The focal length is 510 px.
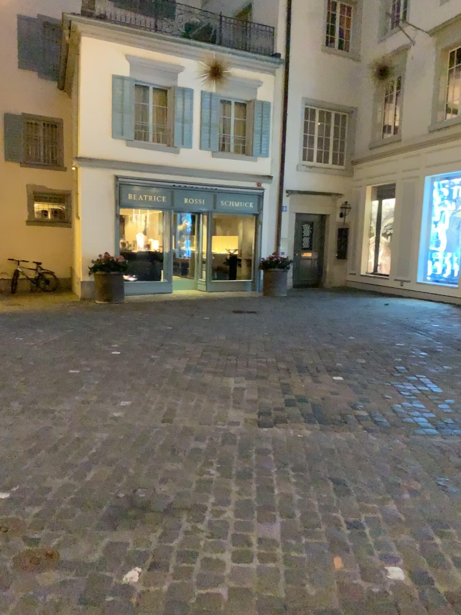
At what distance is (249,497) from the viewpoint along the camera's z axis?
8.44 feet

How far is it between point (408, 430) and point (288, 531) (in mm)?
1663

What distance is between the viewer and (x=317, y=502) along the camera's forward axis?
2.54m

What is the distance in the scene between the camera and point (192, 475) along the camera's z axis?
9.22 ft

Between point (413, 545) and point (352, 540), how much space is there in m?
0.25

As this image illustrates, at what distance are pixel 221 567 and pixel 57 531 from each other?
2.47 feet

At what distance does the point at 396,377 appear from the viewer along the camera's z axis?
16.1 feet

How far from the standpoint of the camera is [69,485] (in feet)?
8.70

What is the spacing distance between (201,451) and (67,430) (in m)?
0.97

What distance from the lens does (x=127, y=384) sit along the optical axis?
4.55 meters

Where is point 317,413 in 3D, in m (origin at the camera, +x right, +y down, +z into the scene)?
(0.67, 0.86, 3.90)

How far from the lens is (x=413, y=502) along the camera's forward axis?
8.39ft

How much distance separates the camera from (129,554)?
207cm

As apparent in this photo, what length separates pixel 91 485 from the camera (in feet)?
8.73

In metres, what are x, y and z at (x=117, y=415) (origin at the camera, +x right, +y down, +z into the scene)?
(-0.82, 0.85, 3.76)

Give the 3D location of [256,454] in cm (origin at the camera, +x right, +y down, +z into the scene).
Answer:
(17, 94, 312)
